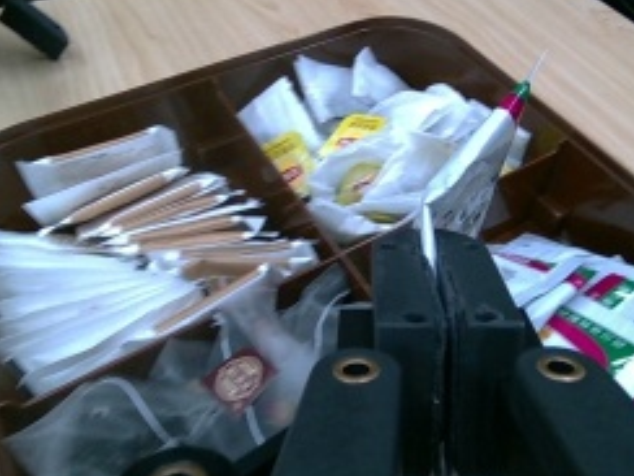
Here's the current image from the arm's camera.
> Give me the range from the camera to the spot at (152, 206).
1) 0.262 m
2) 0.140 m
1)
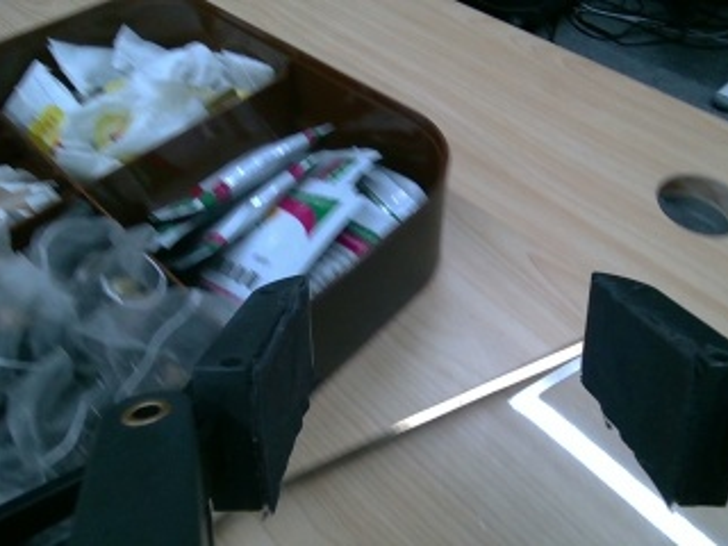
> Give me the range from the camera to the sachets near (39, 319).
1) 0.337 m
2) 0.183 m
2)
